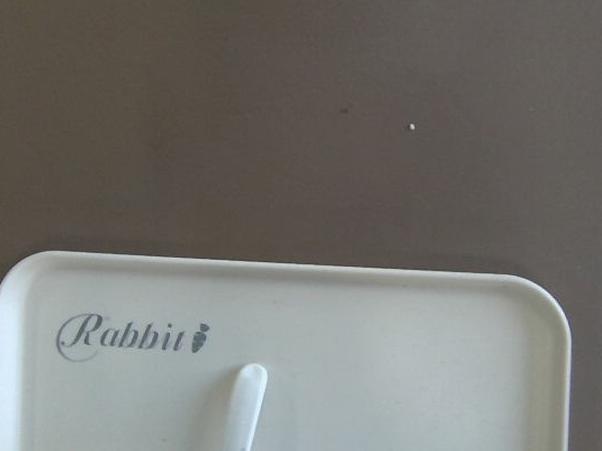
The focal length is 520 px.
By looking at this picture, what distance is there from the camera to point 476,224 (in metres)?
0.275

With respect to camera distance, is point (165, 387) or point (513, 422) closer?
point (513, 422)

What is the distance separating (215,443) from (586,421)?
200 mm

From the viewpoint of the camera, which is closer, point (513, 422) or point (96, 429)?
point (513, 422)

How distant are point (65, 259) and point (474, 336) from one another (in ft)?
0.740

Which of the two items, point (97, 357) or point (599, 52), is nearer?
point (599, 52)

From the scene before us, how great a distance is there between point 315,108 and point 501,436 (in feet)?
0.663

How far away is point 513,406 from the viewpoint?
27.2 centimetres

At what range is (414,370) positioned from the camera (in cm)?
27.8

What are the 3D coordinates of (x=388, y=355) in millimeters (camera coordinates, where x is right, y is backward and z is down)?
(47, -280, 70)

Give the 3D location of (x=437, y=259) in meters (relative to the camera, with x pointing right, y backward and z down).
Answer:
(0.073, -0.278, 0.018)

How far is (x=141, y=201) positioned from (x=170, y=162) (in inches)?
1.09

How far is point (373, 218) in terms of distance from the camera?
0.923ft

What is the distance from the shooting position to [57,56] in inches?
11.76

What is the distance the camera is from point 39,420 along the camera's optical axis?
0.988 feet

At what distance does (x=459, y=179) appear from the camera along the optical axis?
0.276 metres

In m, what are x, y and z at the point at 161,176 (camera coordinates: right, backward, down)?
(-0.078, -0.294, -0.028)

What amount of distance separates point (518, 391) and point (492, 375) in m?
0.016

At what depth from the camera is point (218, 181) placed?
290 mm

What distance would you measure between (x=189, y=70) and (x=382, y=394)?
0.678ft

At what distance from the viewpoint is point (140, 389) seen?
0.295 m
